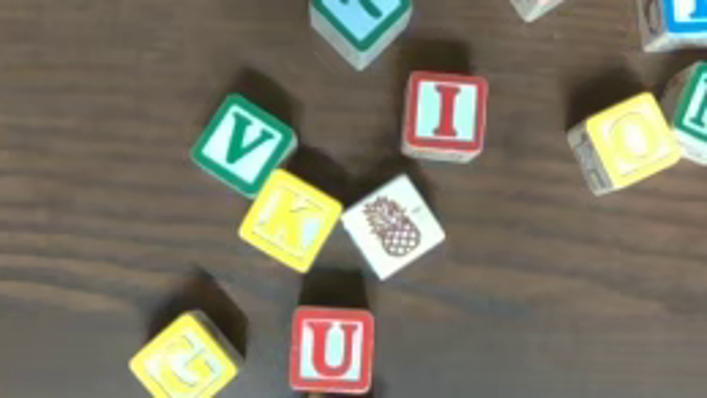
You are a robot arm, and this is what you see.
A string stretched from the yellow-faced cube located at (184, 363) to the yellow cube located at (621, 143) would measure 7 inches.
Along the camera's viewing axis, the yellow-faced cube located at (184, 363) is 13 inches out.
